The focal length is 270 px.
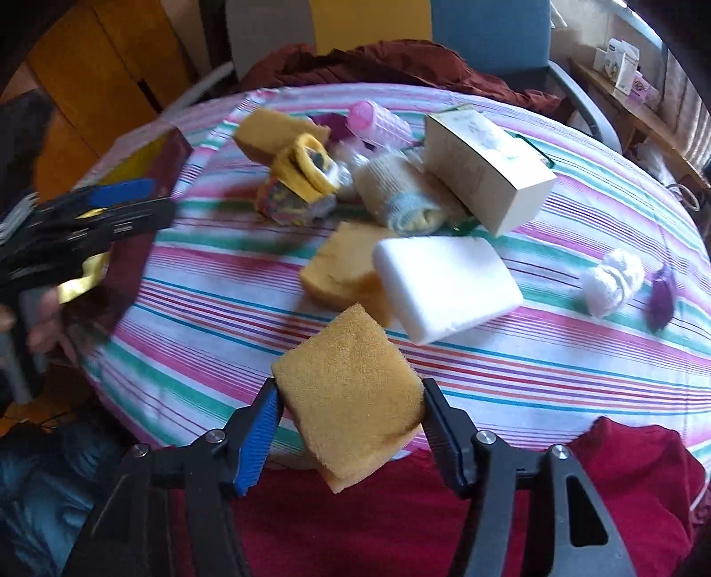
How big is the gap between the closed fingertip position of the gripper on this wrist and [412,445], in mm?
62

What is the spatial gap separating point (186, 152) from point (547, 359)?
0.49 metres

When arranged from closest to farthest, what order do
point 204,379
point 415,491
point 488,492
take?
point 488,492 < point 415,491 < point 204,379

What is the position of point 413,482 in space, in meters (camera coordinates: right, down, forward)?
(0.036, 0.097, 0.129)

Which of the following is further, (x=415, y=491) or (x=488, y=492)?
(x=415, y=491)

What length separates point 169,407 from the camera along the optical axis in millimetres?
178

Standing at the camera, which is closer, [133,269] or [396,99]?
[133,269]

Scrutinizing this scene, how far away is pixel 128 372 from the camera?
0.643 feet

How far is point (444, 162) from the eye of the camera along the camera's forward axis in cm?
18.0

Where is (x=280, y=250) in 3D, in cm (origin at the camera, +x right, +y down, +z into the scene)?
(-5.6, -5.0, 21.7)

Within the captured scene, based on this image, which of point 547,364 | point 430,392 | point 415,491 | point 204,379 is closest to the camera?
point 430,392

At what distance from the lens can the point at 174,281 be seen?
22.2 cm

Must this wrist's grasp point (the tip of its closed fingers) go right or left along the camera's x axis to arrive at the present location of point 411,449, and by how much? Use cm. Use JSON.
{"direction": "right", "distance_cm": 3.7}

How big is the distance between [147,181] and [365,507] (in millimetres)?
283

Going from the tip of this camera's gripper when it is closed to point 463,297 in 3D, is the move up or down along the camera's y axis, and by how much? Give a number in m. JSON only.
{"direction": "up", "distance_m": 0.044}

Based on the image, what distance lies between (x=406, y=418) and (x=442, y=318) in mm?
51

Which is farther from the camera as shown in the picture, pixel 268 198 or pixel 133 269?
pixel 133 269

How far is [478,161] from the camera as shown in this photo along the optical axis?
5.81 inches

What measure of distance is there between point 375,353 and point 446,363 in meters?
0.07

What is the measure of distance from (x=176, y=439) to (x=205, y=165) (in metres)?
0.34

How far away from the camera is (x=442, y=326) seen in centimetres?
12.3

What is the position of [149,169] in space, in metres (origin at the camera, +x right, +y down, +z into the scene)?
(-0.241, -0.171, 0.231)

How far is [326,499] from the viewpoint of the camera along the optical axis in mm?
131

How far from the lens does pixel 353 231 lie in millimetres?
183

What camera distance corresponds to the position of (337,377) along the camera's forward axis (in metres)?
0.11

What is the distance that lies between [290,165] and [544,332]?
224 mm

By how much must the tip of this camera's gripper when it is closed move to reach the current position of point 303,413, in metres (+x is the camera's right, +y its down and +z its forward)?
(-0.019, 0.005, -0.026)
